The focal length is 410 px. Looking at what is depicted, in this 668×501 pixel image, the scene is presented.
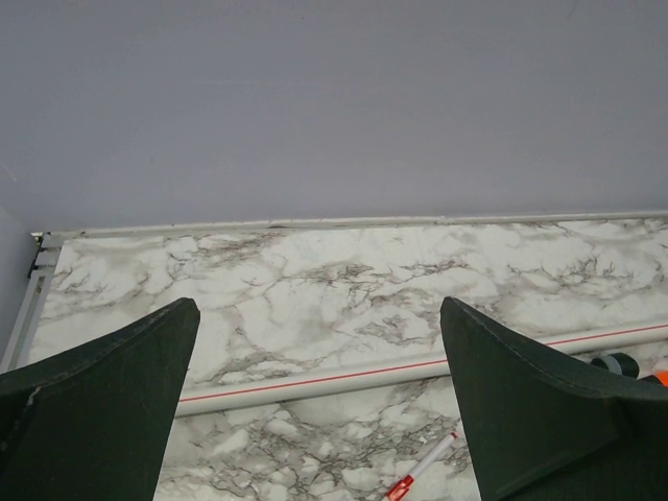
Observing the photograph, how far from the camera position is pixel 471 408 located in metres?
0.115

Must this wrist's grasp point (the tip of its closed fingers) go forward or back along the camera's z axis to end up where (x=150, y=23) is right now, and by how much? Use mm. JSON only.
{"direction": "forward", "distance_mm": 214}

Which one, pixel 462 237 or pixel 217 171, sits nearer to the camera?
pixel 217 171

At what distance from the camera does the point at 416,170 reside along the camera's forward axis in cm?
56.6

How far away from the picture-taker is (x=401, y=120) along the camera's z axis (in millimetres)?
486

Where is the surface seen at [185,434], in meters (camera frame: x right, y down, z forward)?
(-0.169, 0.199, 0.450)

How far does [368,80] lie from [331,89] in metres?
0.041

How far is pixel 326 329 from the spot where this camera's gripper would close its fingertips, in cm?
39.0

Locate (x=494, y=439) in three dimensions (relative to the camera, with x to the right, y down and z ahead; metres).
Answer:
(0.038, 0.045, 0.099)

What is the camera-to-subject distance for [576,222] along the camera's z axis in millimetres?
667

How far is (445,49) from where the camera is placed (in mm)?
412

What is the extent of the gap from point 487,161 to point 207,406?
1.565 ft

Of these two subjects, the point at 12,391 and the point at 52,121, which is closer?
the point at 12,391

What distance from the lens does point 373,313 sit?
21.61 inches

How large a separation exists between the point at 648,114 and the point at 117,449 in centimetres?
65.6

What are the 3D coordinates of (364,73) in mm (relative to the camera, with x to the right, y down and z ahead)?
(29, -191, 427)

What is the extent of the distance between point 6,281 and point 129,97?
31.9cm

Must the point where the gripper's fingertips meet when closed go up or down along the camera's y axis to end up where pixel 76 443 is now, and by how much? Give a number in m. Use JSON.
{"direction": "down", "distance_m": 0.019}

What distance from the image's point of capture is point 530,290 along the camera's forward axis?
588 millimetres

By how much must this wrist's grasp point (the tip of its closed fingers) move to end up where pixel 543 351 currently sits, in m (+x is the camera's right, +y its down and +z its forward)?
(0.054, 0.003, -0.056)

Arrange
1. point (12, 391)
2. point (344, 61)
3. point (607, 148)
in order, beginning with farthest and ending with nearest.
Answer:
point (607, 148), point (344, 61), point (12, 391)

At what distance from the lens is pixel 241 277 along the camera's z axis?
1.852 feet

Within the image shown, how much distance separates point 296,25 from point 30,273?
494 mm

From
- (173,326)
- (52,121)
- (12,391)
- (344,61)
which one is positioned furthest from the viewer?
(52,121)

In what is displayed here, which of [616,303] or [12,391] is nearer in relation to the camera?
[12,391]

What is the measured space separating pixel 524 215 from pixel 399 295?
0.271 metres

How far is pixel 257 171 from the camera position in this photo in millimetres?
538
